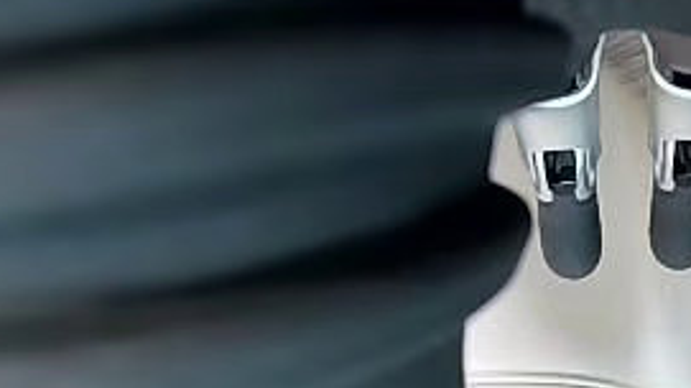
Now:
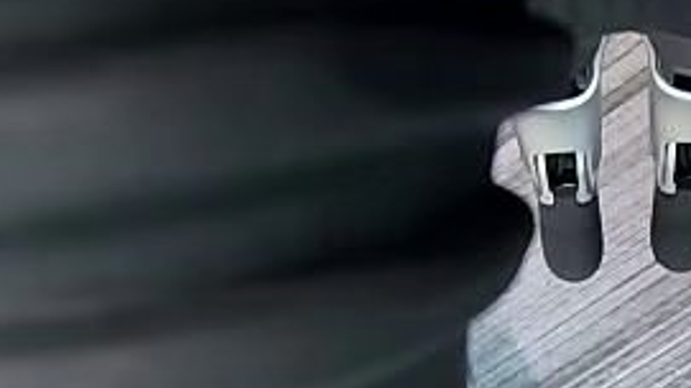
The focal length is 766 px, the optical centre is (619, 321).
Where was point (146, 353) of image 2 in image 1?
on the gripper
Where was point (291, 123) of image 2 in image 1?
on the gripper
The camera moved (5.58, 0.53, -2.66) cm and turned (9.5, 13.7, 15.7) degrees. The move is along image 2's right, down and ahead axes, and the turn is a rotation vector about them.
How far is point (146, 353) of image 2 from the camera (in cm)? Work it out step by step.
Same point in image 1: it moves with the camera, so can't triangulate
Depth by eye ≈ 4.9 cm
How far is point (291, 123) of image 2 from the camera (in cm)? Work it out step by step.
Same point in image 1: it moves with the camera, so can't triangulate
Depth by eye ≈ 4.7 cm
